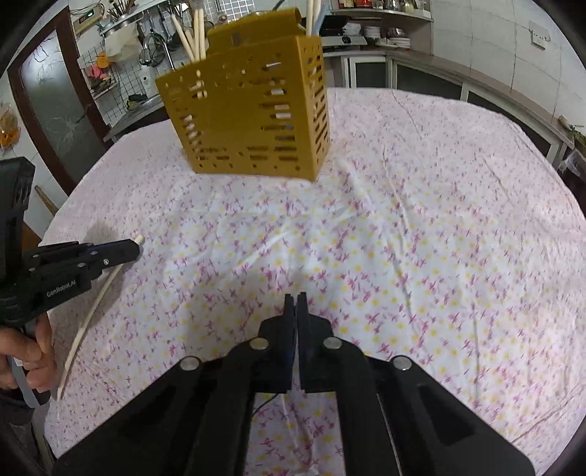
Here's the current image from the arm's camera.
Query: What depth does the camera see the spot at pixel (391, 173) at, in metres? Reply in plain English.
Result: About 0.196 m.
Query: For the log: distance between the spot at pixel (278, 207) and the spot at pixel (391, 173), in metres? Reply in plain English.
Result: 0.113 m or so.
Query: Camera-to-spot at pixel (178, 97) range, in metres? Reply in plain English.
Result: It's roughly 0.166 m from the lens.
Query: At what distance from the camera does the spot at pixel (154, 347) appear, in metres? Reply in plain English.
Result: About 0.128 m.
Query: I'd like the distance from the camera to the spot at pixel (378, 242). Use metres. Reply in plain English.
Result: Roughly 0.154 m.
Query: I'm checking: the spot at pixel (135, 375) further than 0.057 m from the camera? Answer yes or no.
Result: yes
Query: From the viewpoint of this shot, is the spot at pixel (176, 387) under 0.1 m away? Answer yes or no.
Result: yes
